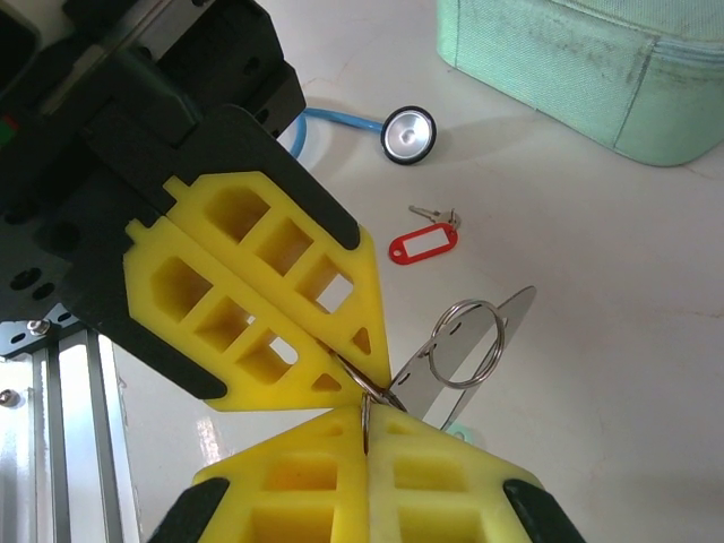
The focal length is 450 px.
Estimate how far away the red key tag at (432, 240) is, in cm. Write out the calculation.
Actual size ≈ 4.9 cm
Edges: (390, 255), (456, 232)
Size in the image = √((456 - 390)² + (255 - 232)²) = 70 px
Depth = focal length · actual size / size in the image = 450 · 4.9 / 70 = 31.5 cm
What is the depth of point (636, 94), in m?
0.28
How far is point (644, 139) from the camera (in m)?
0.30
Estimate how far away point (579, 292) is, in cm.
27.5
